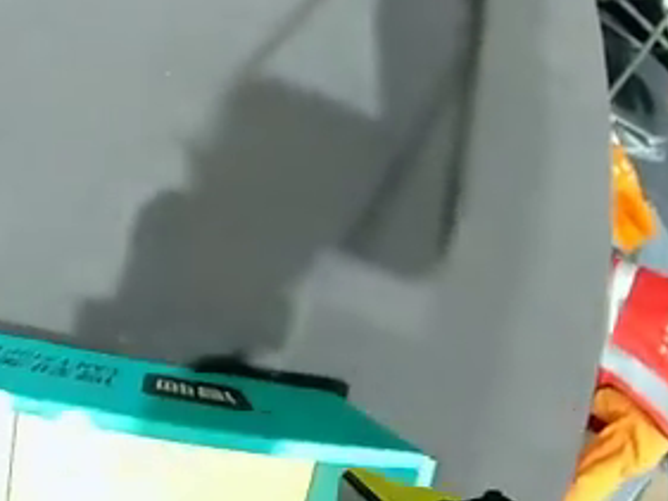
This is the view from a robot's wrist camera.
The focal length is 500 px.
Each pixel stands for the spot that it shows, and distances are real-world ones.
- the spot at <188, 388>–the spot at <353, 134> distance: 9 inches.
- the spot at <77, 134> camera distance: 12 inches.
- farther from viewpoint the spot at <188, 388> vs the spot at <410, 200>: The spot at <410, 200>.
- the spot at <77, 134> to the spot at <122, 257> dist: 4 inches.
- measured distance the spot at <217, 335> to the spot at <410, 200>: 7 inches.
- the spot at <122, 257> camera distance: 12 inches.
